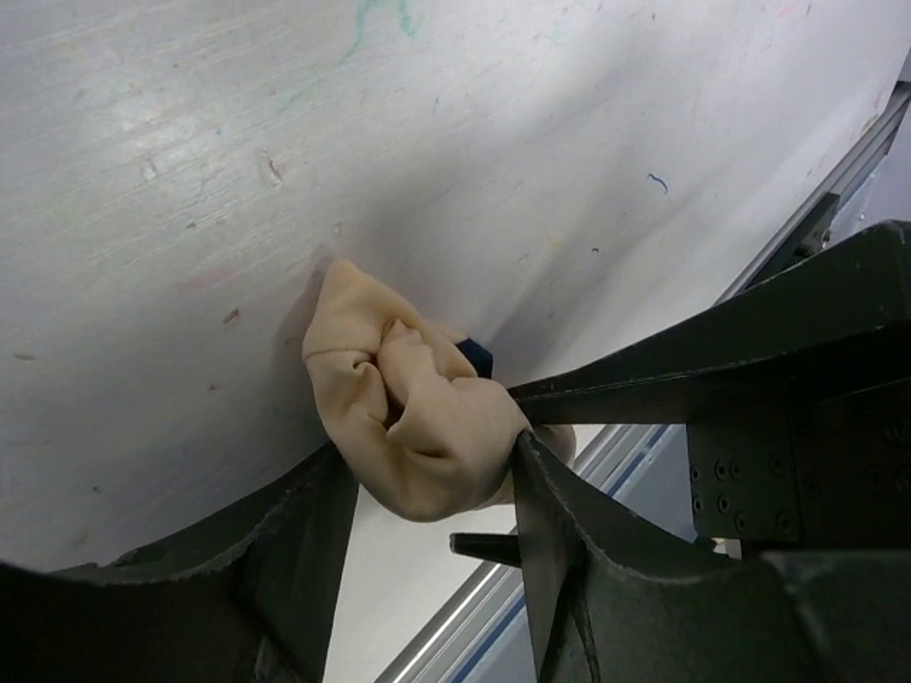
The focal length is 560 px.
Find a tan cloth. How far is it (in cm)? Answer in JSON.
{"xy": [424, 433], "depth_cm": 11.5}
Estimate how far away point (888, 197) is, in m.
0.615
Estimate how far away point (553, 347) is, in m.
0.216
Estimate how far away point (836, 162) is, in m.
0.457
